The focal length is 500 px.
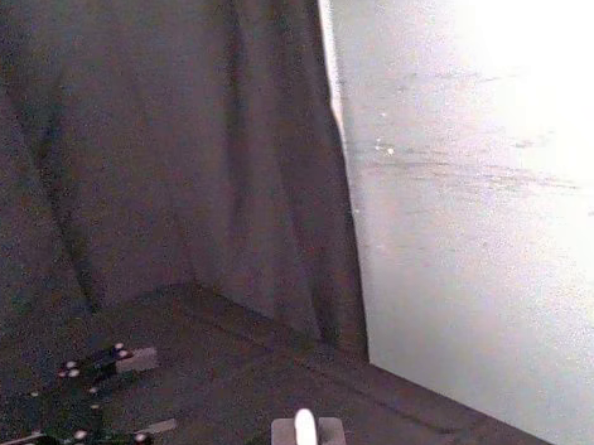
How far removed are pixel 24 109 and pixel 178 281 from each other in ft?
1.217

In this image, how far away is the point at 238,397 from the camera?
54.3 centimetres

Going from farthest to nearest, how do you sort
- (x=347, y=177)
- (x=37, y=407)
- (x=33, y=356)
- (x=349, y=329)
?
(x=349, y=329)
(x=347, y=177)
(x=33, y=356)
(x=37, y=407)

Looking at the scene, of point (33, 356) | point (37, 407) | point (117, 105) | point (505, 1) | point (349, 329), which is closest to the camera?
point (37, 407)

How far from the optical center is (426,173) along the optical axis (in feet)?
2.588

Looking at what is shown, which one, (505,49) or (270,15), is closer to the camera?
(505,49)

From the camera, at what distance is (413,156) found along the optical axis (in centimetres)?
79.9

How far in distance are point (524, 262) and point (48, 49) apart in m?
0.738

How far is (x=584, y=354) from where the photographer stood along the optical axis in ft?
2.260

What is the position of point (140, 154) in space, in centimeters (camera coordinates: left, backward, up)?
(25.3, -79.8, 11.0)

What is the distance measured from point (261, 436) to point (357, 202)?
52.2 cm

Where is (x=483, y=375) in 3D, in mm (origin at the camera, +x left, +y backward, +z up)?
(-308, -821, -253)

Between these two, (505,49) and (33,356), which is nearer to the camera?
(505,49)

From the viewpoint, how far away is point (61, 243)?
0.757 m

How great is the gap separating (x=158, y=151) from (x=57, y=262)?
23.8 centimetres

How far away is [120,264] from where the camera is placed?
0.820 metres

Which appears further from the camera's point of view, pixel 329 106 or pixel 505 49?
pixel 329 106

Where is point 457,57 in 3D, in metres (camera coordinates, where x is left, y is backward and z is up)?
(-0.218, -0.698, 0.225)

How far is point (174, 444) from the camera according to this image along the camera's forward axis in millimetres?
484

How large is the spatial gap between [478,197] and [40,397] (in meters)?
0.616

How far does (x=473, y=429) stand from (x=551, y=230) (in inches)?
13.29

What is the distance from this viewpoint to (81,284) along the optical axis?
788 mm

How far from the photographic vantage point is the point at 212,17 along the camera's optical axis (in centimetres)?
78.2
